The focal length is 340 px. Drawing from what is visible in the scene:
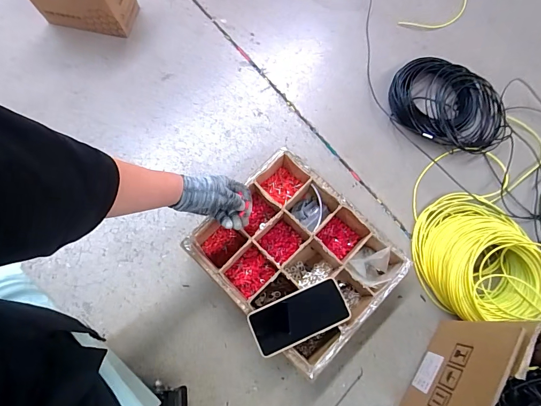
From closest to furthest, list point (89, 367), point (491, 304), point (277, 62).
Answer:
1. point (89, 367)
2. point (491, 304)
3. point (277, 62)

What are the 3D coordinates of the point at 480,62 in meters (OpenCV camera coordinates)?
(0.514, -0.344, 0.830)

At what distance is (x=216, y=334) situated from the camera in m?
0.68

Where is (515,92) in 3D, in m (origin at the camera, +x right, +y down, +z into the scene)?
(0.566, -0.255, 0.783)

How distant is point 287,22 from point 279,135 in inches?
11.97

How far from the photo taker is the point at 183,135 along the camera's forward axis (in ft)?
2.58

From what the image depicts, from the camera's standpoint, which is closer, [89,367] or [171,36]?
[89,367]

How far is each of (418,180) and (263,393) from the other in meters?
0.54

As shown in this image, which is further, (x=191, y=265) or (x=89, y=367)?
(x=191, y=265)

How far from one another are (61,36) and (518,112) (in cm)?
112.2

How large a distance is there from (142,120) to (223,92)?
0.20m

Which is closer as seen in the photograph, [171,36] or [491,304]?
[491,304]

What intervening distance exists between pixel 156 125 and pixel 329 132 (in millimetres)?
400

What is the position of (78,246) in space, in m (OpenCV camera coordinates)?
(-0.403, 0.092, 0.716)

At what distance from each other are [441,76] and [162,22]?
68.9 centimetres

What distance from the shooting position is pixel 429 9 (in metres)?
0.88

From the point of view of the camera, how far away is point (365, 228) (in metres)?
0.66

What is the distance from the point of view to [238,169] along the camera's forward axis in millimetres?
763

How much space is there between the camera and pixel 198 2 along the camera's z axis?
87.6 centimetres

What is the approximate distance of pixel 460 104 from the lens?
791mm

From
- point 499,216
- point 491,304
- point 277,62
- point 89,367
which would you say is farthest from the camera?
point 277,62

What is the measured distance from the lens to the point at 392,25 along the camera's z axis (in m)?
0.87

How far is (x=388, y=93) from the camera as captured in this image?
809mm
